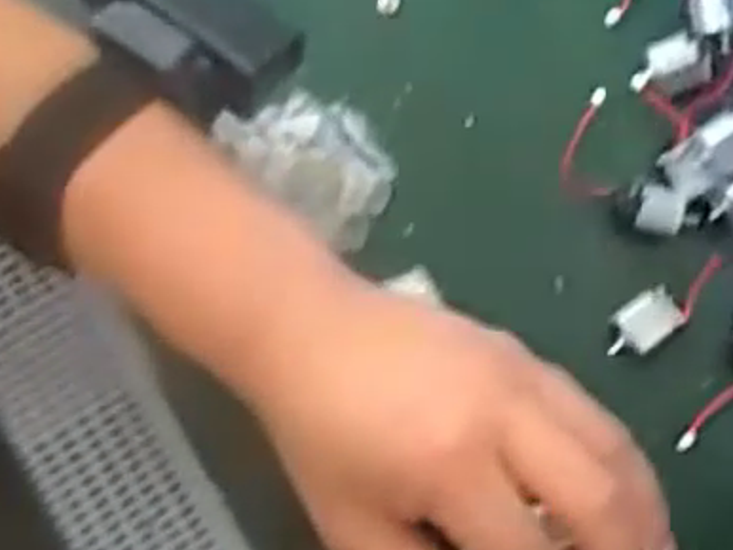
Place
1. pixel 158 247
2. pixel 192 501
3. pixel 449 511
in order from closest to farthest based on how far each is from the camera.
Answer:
pixel 449 511 < pixel 158 247 < pixel 192 501

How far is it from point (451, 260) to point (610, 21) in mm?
109

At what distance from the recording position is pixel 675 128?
436 mm

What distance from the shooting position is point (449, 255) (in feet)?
1.44

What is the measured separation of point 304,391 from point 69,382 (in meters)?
0.12

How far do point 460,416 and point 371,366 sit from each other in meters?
0.03

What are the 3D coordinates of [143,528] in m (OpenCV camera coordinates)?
(-0.071, 0.081, 0.402)

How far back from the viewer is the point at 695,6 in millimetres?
436

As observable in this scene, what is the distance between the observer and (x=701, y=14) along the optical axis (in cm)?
43.4

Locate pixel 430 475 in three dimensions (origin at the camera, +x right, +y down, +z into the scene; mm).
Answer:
(16, 51, 313)

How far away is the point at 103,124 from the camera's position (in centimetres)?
36.8

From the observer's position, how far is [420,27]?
0.46m

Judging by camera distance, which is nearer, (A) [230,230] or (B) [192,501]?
(A) [230,230]

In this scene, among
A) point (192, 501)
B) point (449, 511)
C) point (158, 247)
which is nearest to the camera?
point (449, 511)

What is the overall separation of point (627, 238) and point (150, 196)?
6.98 inches

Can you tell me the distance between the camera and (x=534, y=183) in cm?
43.9

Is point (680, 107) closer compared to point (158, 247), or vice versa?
point (158, 247)

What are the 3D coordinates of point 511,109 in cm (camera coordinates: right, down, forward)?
(5.3, -6.1, 44.6)

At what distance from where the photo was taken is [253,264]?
0.35m

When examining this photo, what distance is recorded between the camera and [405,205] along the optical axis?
1.447 feet

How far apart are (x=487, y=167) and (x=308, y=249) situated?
10.8cm

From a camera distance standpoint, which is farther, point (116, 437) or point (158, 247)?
point (116, 437)

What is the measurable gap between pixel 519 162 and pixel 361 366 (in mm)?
141
